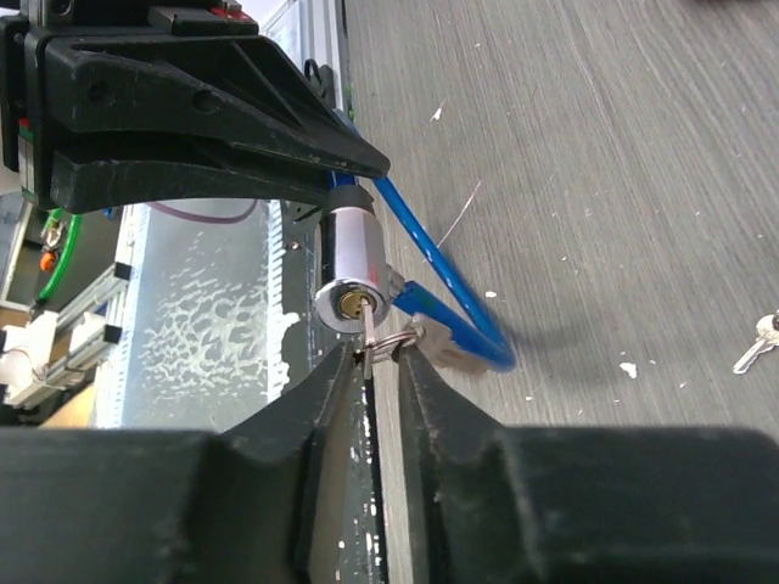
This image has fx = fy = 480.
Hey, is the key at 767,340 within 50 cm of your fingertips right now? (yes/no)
Yes.
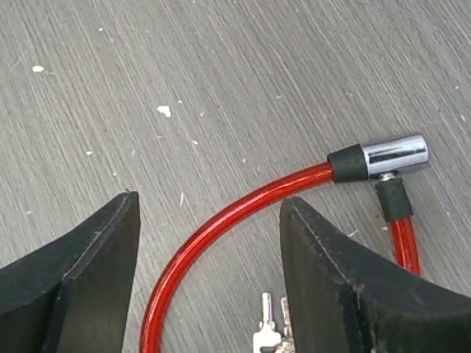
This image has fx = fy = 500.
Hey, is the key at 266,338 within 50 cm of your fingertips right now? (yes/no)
Yes.
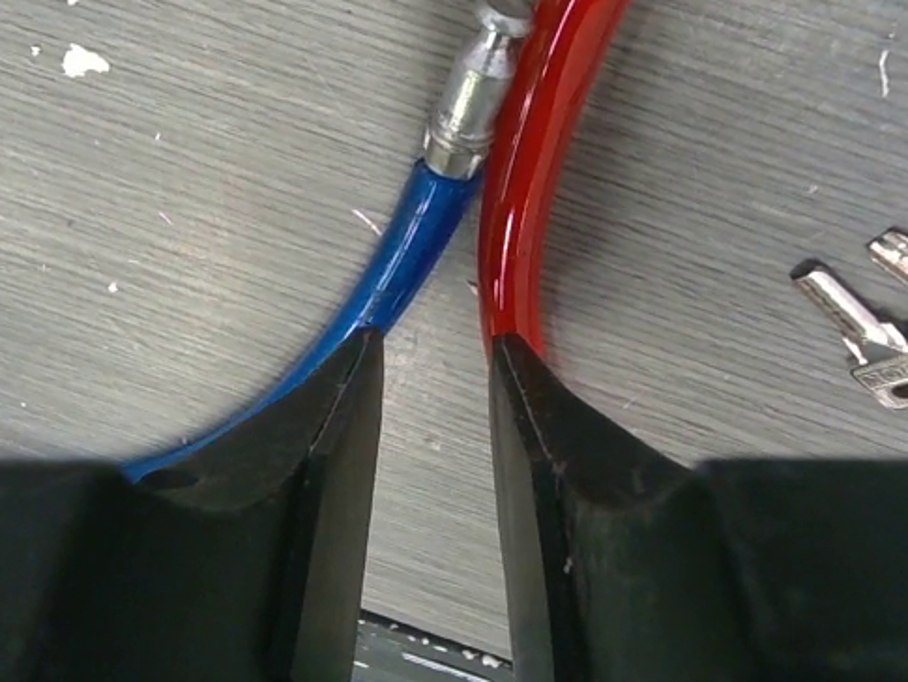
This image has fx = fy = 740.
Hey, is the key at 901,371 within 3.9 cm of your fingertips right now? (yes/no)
No.
